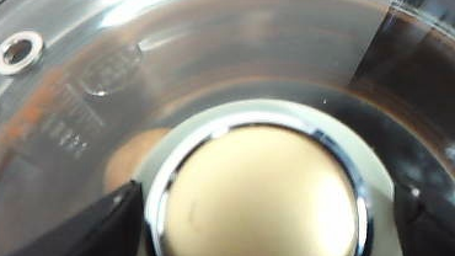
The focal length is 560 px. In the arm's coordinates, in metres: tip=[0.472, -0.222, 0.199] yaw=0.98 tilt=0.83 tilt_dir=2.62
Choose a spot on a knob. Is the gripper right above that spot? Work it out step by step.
Knob: pixel (257, 224)
Spot straight below the gripper: (268, 197)
Error right in the image ~ -0.001 m
Error up in the image ~ -0.009 m
Image right, in the arm's axes = (cos(yaw), sin(yaw)) = (cos(0.98), sin(0.98)) = (0.557, 0.830)
Image up, in the arm's axes = (-sin(yaw), cos(yaw)) = (-0.830, 0.557)
Move = error right * image right + error up * image up = -0.001 * (0.557, 0.830) + (-0.009) * (-0.830, 0.557) = (0.007, -0.006) m
Goal = tip + move = (0.472, -0.222) + (0.007, -0.006) = (0.479, -0.228) m
Distance to move = sqrt(0.007**2 + (-0.006)**2) = 0.009 m
Lined up (within 0.02 m)? 0.009 < 0.02, so yes
